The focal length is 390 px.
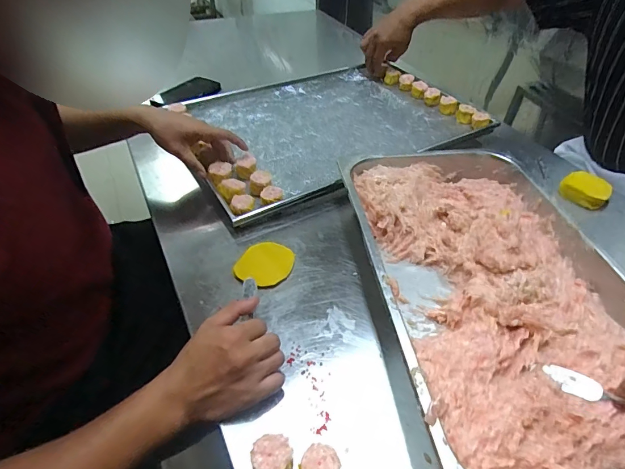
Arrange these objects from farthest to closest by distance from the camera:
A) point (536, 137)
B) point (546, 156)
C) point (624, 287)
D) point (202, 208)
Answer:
point (536, 137)
point (546, 156)
point (202, 208)
point (624, 287)

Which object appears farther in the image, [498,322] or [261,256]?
[261,256]

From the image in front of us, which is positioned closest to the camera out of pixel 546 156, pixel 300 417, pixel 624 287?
pixel 300 417

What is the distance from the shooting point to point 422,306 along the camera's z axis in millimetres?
504

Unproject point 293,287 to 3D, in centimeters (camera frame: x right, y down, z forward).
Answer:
(-2.4, 7.2, 53.6)

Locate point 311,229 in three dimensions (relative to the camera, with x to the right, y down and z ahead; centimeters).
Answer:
(0.0, -0.8, 61.9)

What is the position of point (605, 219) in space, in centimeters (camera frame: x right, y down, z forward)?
(51.6, -2.6, 64.1)

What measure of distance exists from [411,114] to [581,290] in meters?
0.54

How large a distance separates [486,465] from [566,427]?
0.334 ft

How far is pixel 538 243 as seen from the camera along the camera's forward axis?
552 millimetres

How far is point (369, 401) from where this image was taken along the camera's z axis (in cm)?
42.7

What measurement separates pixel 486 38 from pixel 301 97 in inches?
37.37

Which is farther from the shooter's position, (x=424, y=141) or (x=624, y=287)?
(x=424, y=141)

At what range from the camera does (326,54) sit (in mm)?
2170

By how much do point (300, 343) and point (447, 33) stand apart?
4.804ft

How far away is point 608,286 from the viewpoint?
473 mm

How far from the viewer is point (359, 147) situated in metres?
0.79

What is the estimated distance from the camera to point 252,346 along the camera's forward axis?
40.5 cm

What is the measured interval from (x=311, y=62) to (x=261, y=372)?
2241 millimetres

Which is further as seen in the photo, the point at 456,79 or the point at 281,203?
the point at 456,79

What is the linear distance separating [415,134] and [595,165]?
1.368 ft

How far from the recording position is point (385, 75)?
992mm

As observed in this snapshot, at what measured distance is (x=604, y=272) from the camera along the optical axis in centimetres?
47.8
